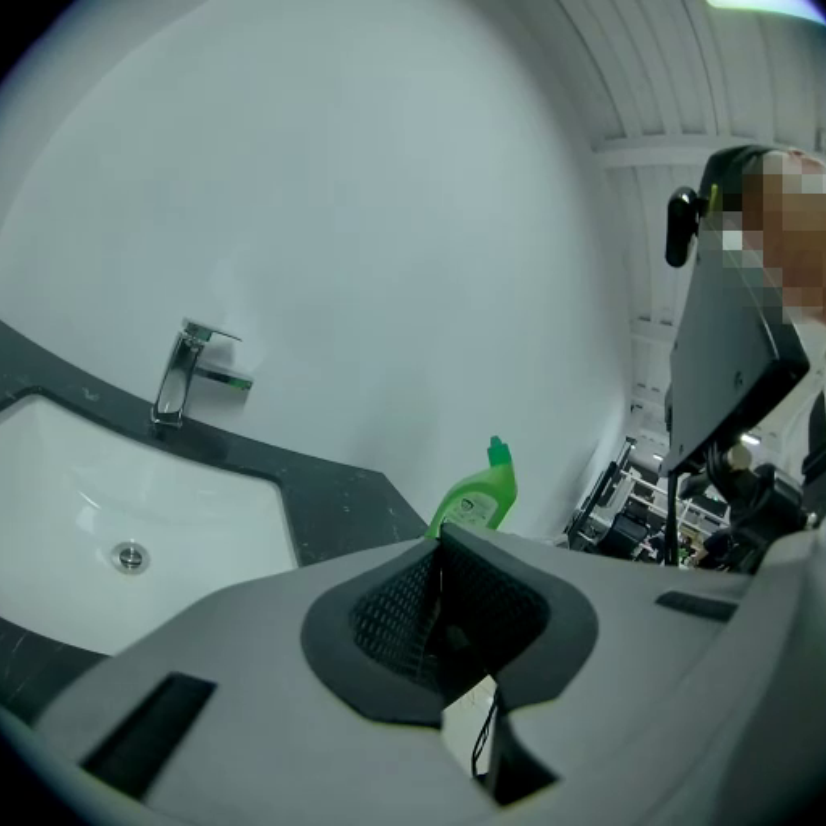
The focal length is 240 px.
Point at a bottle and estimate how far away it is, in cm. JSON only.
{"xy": [476, 492], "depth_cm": 31.7}
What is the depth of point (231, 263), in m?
0.299
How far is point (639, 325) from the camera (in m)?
2.026
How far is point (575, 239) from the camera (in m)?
0.910
